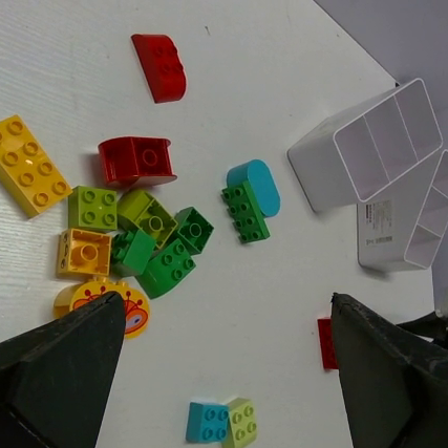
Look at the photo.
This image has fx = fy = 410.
- which direction should the gripper slide sideways so it gets closer to the green hollow brick at pixel column 93, row 207?
1: left 2: right
- 1
- Should the gripper move right or left so that it ends up closer to the rounded cyan lego at pixel column 254, row 172?
1: left 2: right
- 2
- If the gripper moves 0.2m forward, will its fingertips undershoot the rounded cyan lego at pixel column 254, row 172?
1: No 2: Yes
- 2
